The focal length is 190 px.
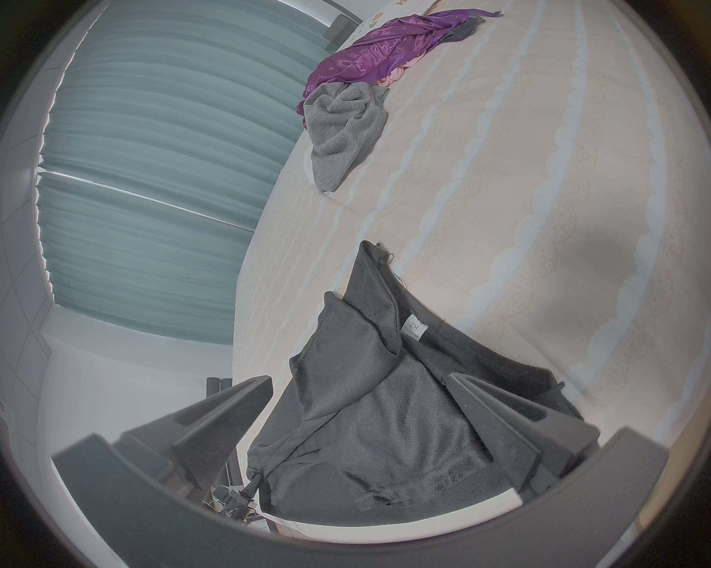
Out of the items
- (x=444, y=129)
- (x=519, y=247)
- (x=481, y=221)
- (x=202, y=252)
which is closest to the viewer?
(x=519, y=247)

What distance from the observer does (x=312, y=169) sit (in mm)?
372

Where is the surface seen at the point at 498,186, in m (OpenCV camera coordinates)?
(0.107, -0.073, 0.114)

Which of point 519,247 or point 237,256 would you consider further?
point 237,256

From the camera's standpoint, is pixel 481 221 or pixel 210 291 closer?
pixel 481 221

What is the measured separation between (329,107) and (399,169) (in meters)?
0.176

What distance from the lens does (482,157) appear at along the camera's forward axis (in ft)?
0.411

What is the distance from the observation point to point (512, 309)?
96 mm

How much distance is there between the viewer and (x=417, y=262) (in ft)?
0.527

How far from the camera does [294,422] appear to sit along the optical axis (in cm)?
23.2

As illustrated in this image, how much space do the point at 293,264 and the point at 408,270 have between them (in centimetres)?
29.2

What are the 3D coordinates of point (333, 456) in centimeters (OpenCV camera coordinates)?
(-2.3, 18.4, 16.0)

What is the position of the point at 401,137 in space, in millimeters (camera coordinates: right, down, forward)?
(61, -191, 209)

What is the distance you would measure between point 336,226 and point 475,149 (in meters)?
0.205

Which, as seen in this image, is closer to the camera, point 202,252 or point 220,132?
point 220,132

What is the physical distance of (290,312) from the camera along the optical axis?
1.140ft

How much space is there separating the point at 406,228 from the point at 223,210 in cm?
164.6

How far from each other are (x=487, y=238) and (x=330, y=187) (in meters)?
0.274

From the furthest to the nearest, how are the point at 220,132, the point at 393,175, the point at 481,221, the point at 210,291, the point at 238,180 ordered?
the point at 210,291 > the point at 238,180 > the point at 220,132 > the point at 393,175 > the point at 481,221

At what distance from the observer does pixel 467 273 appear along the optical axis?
0.408 ft

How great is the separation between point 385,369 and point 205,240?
184.2 cm

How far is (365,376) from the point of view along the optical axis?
14.6cm

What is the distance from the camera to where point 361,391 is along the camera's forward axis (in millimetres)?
153
